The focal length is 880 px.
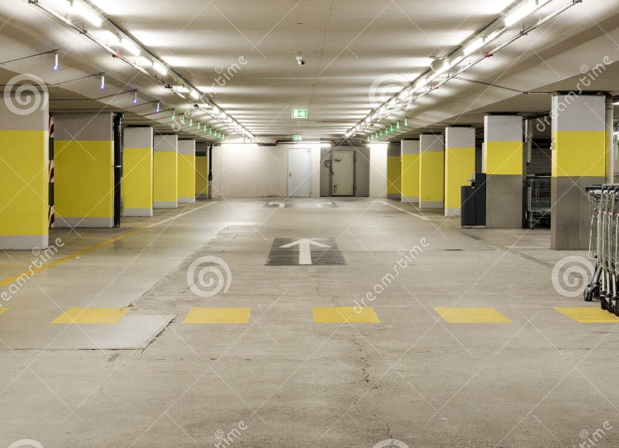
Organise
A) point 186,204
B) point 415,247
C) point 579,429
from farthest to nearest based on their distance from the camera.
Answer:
point 186,204
point 415,247
point 579,429

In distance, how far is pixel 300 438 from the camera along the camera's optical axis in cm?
550

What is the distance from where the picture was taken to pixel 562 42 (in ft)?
51.0

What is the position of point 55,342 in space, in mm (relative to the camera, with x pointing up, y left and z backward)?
(-1147, 2463, -8580)

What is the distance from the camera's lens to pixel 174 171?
124 feet

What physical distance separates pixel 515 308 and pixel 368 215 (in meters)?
21.7

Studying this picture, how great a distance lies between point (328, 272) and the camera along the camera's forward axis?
572 inches

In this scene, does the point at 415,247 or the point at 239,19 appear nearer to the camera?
the point at 239,19

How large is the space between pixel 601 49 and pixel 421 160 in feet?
80.1

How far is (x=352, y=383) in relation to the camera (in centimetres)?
699

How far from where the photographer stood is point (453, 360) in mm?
7905

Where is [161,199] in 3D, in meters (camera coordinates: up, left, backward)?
(1.07, 6.41, -38.14)

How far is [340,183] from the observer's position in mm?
56161

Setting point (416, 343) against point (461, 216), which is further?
point (461, 216)

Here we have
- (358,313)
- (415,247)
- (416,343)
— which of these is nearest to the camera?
(416,343)

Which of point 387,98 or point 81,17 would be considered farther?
point 387,98

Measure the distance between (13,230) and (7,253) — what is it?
909 millimetres

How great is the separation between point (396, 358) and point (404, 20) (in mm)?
7782

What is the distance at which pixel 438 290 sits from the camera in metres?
12.5

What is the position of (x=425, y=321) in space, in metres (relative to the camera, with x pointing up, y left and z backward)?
(-1.09, -1.29, -9.92)

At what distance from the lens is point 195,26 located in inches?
576

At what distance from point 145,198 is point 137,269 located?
1741cm

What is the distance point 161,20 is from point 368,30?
3.54 m
